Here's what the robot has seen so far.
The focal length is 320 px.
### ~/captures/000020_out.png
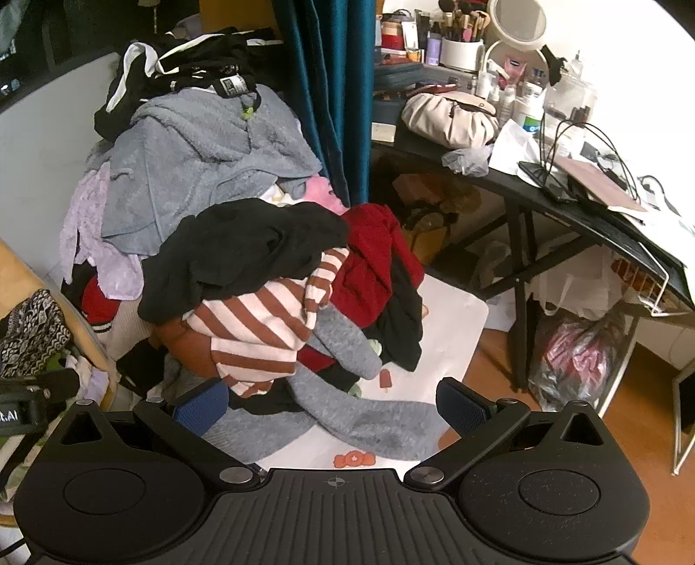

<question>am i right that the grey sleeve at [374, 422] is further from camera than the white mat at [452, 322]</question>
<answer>Nope.</answer>
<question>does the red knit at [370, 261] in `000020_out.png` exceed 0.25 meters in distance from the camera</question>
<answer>Yep.</answer>
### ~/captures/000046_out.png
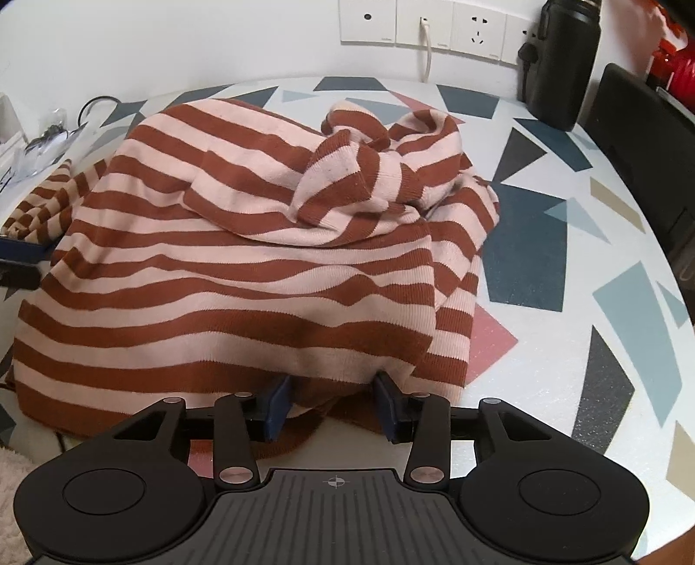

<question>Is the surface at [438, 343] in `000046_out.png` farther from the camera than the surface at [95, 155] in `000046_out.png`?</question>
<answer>Nope.</answer>
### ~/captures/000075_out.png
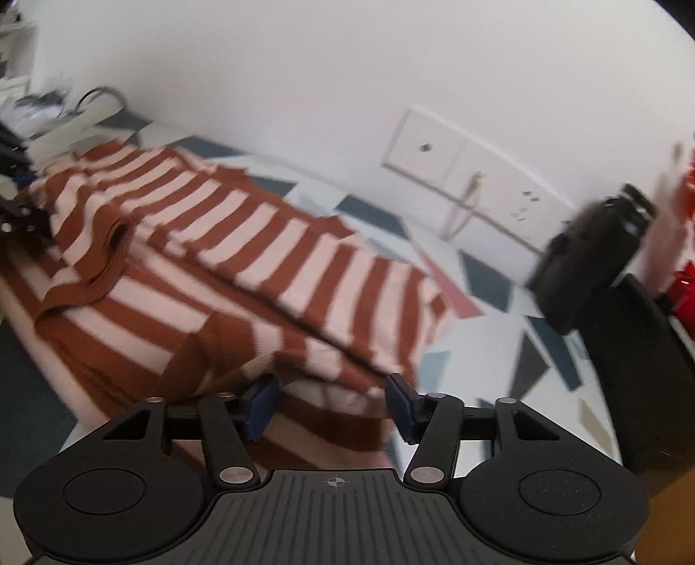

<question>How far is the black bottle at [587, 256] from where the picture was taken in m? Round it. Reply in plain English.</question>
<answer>Approximately 0.35 meters.</answer>
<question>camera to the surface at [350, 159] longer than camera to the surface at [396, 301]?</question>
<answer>Yep.</answer>
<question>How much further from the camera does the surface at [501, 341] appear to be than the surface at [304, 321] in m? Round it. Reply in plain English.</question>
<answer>Roughly 0.12 meters farther from the camera.</answer>
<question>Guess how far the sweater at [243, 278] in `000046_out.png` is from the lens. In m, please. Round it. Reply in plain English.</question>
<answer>Looks like 0.17 meters.</answer>
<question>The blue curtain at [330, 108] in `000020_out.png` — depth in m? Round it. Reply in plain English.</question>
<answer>I'd estimate 0.57 meters.</answer>
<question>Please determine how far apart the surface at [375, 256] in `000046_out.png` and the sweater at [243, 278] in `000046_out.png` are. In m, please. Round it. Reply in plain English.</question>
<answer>Close to 0.07 meters.</answer>
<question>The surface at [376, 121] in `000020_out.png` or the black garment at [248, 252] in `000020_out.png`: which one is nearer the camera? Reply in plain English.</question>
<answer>The nearer one is the black garment at [248, 252] in `000020_out.png`.</answer>
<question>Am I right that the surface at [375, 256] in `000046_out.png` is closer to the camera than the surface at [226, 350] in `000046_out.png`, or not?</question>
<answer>Nope.</answer>
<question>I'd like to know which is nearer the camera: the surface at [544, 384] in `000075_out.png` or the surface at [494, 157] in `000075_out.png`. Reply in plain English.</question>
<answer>Going with the surface at [544, 384] in `000075_out.png`.</answer>
